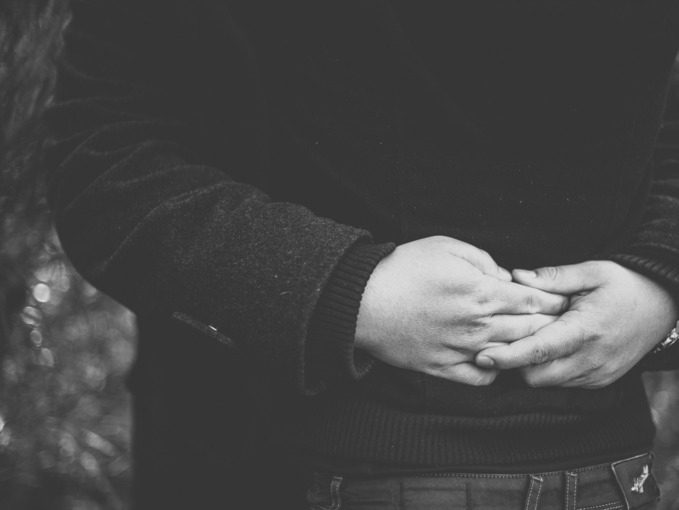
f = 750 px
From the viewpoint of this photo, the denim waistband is 25.4 in away.
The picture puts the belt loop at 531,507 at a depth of 25.5 in.
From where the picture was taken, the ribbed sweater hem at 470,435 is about 26.0 in away.
